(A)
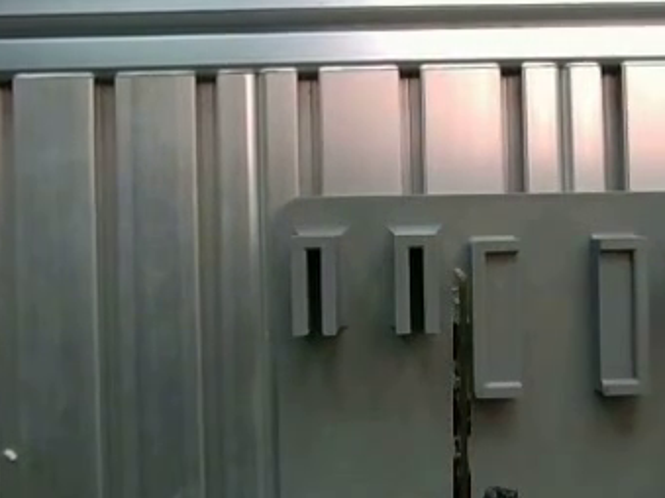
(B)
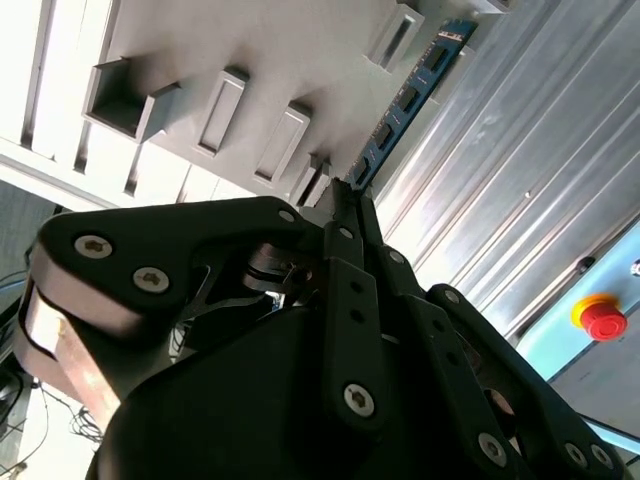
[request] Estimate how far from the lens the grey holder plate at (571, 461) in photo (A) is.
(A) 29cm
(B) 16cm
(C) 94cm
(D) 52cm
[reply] (A) 29cm
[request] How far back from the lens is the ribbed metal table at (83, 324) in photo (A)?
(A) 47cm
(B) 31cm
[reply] (B) 31cm
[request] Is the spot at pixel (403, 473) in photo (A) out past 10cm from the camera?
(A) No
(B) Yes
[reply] (B) Yes
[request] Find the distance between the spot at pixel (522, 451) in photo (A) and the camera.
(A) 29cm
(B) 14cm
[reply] (A) 29cm
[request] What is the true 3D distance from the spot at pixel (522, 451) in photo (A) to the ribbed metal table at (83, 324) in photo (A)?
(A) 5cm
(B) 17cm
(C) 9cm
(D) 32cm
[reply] (B) 17cm
